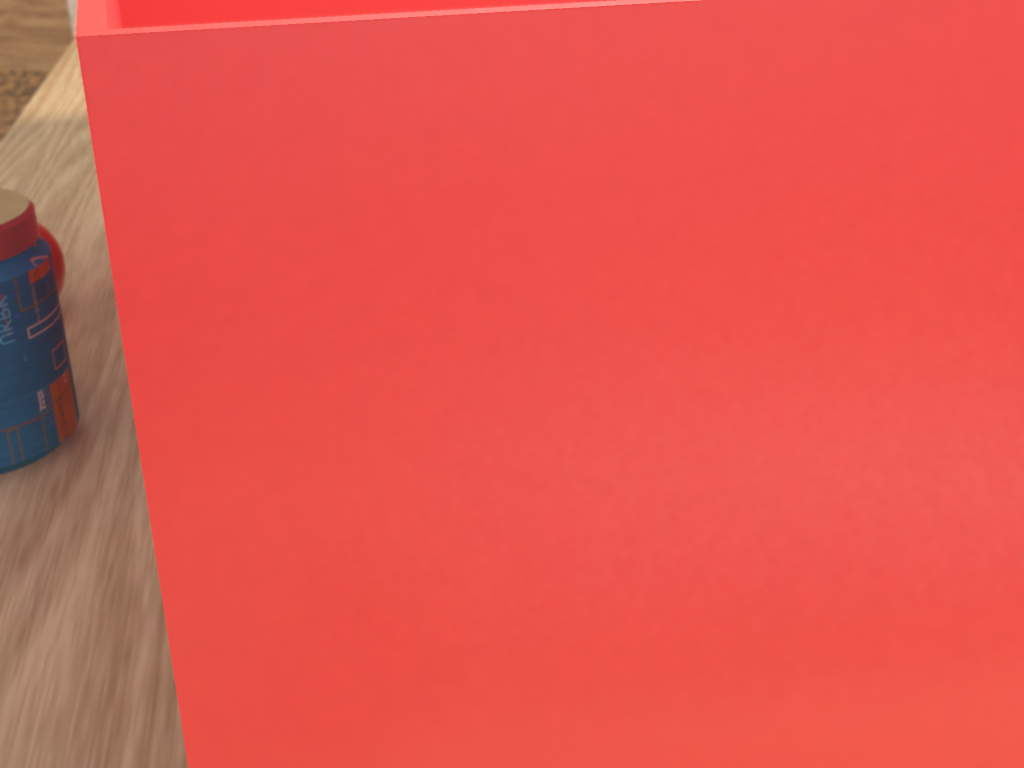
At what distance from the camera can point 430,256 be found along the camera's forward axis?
231 millimetres

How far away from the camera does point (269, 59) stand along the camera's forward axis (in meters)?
0.208

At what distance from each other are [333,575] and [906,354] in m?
0.130

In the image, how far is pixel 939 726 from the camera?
1.071 ft

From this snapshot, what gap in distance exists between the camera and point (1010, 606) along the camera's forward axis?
1.034ft

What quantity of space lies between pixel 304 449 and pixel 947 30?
146 millimetres

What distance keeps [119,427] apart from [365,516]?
0.332m

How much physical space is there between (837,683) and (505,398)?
0.123 metres

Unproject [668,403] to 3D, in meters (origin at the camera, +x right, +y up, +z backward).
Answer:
(0.032, -0.004, -0.260)

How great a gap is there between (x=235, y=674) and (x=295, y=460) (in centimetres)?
5.0

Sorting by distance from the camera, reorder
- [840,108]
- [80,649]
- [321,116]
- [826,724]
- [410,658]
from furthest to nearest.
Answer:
[80,649] → [826,724] → [410,658] → [840,108] → [321,116]

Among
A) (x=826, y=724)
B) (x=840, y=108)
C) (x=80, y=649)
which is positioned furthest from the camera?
(x=80, y=649)

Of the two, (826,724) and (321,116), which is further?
(826,724)

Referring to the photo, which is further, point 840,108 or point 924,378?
point 924,378

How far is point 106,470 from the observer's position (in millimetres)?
517

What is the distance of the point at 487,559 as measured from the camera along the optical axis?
0.263m

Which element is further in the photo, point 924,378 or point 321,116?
point 924,378

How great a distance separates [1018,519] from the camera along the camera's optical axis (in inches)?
11.93

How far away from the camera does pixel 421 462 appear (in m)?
0.249

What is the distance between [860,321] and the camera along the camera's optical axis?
0.869 feet

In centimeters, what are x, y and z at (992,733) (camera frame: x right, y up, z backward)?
(12.7, -9.2, -33.4)

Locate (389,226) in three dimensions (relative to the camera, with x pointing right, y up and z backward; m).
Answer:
(-0.022, 0.028, -0.226)

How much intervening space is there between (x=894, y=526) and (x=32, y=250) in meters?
0.359
